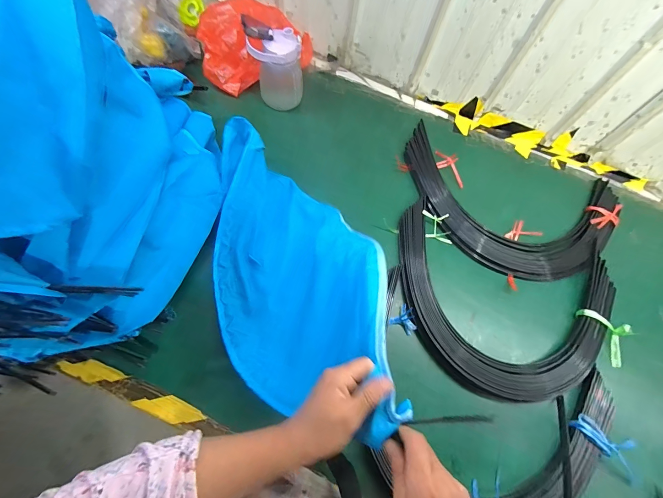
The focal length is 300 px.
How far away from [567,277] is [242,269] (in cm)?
75.7

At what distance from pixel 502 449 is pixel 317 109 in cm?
91.8

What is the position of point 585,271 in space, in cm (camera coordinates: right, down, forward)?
(60.6, 5.3, 70.7)

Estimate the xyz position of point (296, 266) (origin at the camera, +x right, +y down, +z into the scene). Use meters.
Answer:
(-0.070, 0.035, 0.591)

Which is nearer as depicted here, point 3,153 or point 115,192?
point 3,153

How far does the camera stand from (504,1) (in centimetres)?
65.5

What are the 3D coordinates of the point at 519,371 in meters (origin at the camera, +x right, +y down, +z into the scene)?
(0.393, 0.255, 0.621)

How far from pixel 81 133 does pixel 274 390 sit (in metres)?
0.465

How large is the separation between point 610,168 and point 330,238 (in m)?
0.871

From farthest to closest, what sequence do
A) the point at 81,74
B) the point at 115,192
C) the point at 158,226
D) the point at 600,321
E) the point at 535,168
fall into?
the point at 535,168 > the point at 600,321 > the point at 158,226 > the point at 115,192 > the point at 81,74

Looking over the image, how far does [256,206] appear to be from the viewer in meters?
0.656

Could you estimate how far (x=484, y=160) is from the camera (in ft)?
2.757

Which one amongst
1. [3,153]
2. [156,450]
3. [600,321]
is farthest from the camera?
[600,321]

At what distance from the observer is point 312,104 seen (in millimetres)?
872

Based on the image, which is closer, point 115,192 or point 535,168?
point 115,192

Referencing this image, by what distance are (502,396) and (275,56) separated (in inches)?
35.13

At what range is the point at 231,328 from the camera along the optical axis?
0.581 m

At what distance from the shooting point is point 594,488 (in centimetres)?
54.0

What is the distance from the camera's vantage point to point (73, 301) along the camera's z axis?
43.2 centimetres

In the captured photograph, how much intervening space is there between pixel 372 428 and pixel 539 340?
0.539 m

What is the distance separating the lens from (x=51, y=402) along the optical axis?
43.28 inches

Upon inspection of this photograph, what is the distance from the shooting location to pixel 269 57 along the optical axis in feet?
2.287

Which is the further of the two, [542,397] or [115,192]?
[542,397]
